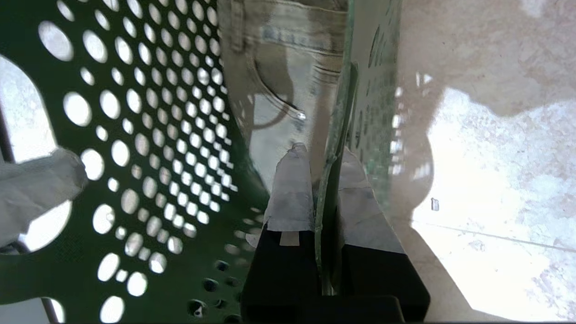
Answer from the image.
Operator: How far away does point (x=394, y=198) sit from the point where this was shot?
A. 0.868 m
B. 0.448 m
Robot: B. 0.448 m
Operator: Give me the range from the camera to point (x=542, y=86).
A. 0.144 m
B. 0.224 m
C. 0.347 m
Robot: C. 0.347 m
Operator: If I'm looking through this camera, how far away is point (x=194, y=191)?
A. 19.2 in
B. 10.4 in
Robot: B. 10.4 in
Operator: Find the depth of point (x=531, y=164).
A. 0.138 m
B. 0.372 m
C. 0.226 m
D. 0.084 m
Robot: B. 0.372 m
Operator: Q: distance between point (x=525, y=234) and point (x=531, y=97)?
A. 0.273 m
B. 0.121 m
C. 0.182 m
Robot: C. 0.182 m
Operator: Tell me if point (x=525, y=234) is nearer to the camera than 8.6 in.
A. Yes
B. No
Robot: B. No
